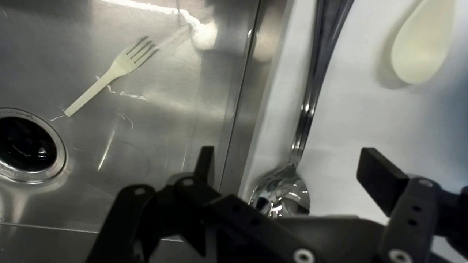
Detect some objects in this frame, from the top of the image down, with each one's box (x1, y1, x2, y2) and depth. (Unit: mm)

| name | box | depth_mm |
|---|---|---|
| stainless steel sink | [0, 0, 287, 233] | 343 |
| metal ladle | [249, 0, 354, 218] | 194 |
| pale yellow spoon | [391, 0, 456, 84] | 157 |
| pale yellow fork | [64, 36, 157, 117] | 319 |

